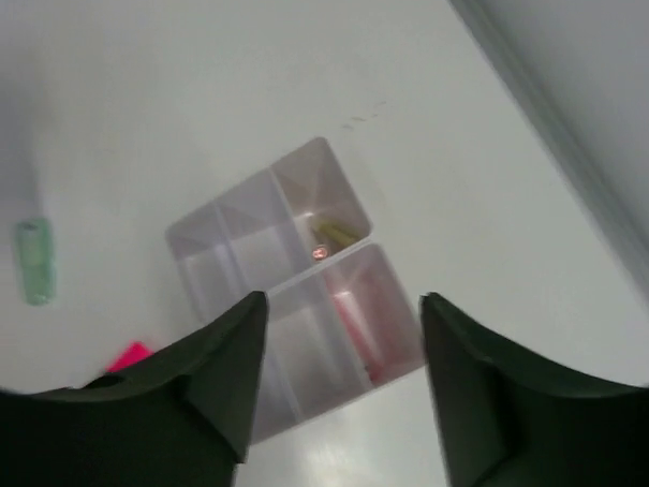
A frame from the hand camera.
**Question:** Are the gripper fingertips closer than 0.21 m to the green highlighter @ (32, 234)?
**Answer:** no

